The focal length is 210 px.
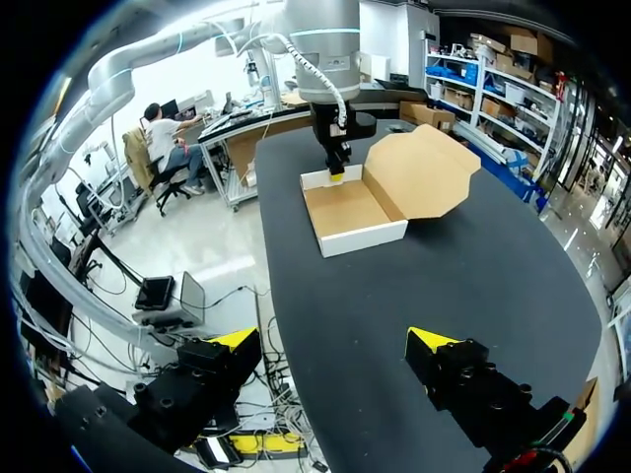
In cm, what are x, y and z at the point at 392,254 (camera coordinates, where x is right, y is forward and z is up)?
(10.1, 32.5, -0.5)

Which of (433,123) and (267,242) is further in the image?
(433,123)

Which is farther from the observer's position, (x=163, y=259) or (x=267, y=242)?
(x=163, y=259)

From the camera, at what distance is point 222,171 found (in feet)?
6.78

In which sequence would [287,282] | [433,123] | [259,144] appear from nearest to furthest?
[287,282]
[259,144]
[433,123]

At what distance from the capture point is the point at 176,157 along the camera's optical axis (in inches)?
65.46

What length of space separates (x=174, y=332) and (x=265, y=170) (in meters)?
0.96

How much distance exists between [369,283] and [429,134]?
345 millimetres

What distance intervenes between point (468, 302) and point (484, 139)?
2.64 meters

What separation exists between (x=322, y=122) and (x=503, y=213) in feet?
1.53

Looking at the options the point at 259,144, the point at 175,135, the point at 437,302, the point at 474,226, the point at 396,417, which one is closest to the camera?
the point at 396,417

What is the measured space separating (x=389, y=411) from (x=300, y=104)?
5.323ft

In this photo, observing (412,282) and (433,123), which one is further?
(433,123)

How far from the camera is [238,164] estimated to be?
4.949 feet

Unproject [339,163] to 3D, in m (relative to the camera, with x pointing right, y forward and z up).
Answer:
(0.018, 0.377, 0.172)

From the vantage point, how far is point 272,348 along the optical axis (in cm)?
90.8

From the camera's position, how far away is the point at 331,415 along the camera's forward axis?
0.609 feet

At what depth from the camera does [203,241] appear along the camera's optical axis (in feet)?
4.74

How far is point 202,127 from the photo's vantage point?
1893mm

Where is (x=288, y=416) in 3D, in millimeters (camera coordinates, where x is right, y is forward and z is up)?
(-182, 681, -716)

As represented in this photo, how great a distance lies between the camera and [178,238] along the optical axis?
4.968ft

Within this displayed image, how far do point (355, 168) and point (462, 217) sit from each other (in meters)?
0.26

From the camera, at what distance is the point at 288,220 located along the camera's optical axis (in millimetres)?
394
